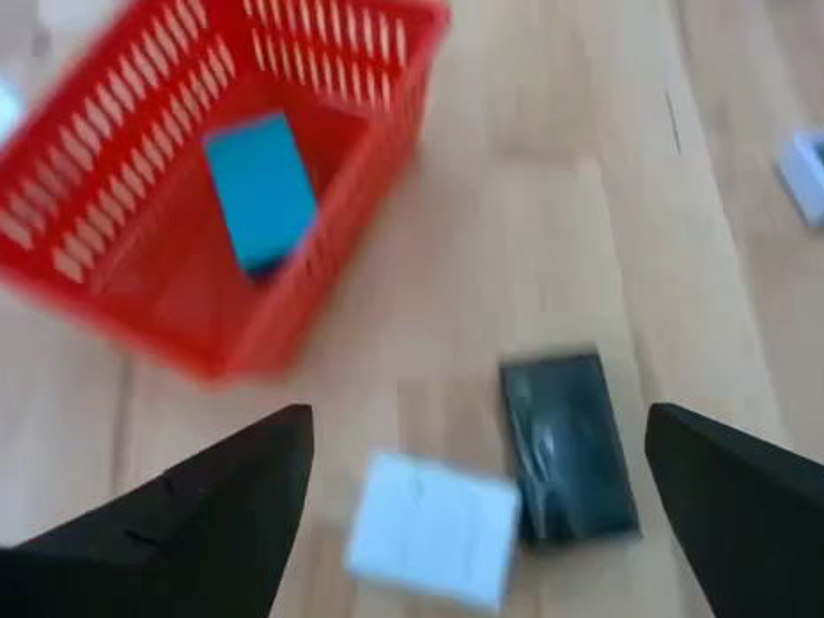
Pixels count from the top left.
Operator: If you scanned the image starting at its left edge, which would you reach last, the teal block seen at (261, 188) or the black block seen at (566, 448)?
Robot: the black block
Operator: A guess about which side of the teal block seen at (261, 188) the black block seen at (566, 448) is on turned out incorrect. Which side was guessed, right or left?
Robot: left
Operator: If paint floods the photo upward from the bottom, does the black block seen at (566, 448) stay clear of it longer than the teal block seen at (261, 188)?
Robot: no
